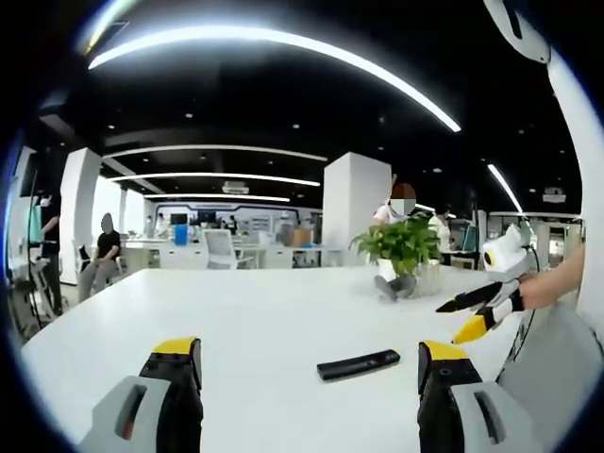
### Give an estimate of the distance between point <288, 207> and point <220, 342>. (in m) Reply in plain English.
The distance from point <288, 207> to point <220, 342> is 4.58 meters.

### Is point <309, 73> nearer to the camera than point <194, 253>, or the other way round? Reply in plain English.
From the camera's viewpoint, the closer of point <194, 253> and point <309, 73> is point <309, 73>.

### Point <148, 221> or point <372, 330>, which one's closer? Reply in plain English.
Comparing point <372, 330> with point <148, 221>, the nearer to the camera is point <372, 330>.

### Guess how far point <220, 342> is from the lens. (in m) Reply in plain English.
Measured from the camera, point <220, 342> is 0.34 meters away.

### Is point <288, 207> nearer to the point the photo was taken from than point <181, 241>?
No

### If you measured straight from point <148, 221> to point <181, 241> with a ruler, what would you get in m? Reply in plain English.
Going straight from point <148, 221> to point <181, 241> covers 2.64 meters.

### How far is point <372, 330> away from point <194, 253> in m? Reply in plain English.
The Euclidean distance from point <372, 330> to point <194, 253> measures 2.29 meters.

